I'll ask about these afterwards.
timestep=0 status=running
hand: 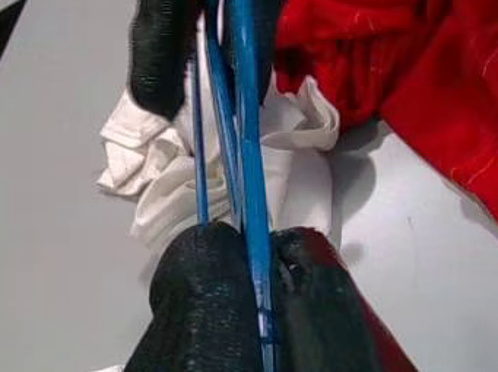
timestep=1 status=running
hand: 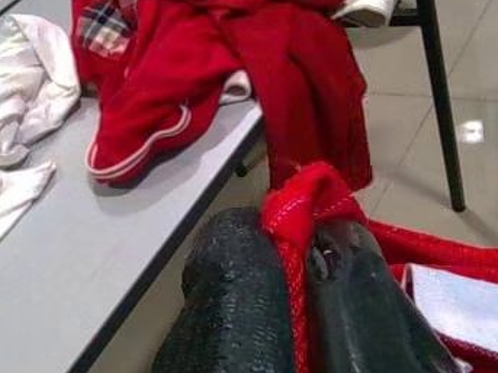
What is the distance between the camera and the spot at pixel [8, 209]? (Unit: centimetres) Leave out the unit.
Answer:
55.6
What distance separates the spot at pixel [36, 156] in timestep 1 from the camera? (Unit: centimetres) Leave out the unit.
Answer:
62.7
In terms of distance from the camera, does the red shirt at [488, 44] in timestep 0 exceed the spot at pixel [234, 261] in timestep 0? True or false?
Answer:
True.
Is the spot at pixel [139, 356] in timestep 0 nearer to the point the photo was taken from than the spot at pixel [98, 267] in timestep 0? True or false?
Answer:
True.
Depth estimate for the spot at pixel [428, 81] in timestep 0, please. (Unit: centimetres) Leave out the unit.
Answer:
35.3
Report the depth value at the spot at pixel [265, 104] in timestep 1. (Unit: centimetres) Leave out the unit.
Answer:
53.8
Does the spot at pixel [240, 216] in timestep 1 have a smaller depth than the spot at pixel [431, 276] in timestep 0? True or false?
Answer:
True.
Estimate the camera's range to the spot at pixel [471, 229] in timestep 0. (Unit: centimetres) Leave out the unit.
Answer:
31.0
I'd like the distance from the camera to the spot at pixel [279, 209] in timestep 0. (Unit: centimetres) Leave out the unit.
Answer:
34.7
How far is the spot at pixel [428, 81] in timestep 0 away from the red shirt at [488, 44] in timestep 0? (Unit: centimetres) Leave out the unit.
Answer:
3.6
